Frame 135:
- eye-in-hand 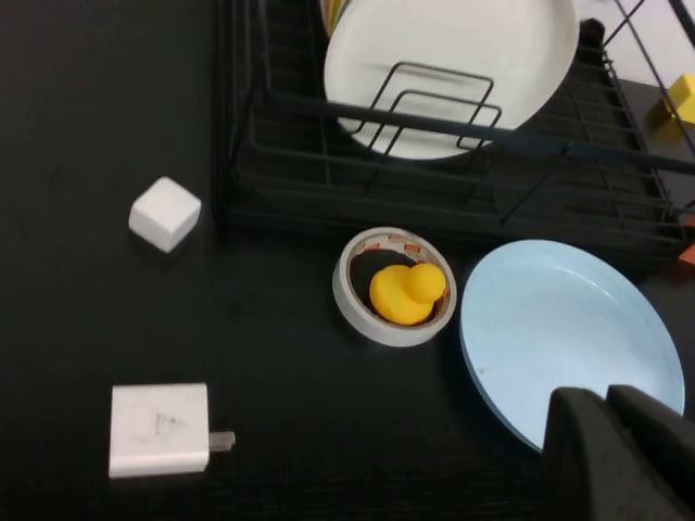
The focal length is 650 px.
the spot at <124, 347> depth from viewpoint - 43.4 centimetres
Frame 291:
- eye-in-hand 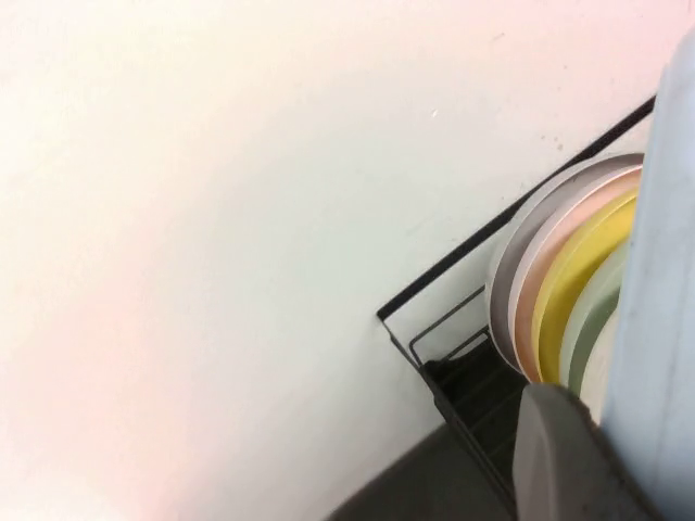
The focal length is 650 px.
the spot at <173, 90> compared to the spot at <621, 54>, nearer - the spot at <173, 90>
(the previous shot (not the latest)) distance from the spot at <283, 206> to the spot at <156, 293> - 12.2 centimetres
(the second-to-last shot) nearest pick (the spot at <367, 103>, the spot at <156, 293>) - the spot at <156, 293>
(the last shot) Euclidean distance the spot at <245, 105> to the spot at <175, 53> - 5.5 centimetres
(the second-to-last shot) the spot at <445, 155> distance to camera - 59.0 centimetres
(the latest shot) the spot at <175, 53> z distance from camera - 40.9 centimetres
